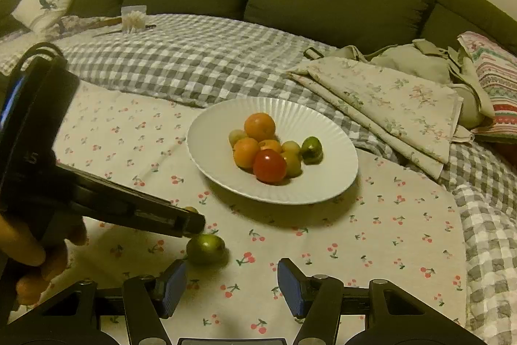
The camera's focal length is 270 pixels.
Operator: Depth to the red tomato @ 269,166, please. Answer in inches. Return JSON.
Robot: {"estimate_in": 11.5}
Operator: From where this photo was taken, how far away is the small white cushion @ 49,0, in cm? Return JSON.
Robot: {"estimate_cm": 81.5}
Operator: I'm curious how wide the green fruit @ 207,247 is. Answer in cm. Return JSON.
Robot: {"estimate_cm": 3.5}
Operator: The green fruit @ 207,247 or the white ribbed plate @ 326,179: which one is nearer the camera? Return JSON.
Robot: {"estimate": "green fruit"}
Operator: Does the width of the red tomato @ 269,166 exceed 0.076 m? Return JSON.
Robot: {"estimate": false}
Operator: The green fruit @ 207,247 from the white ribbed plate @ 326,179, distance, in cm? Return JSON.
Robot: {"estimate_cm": 16.0}
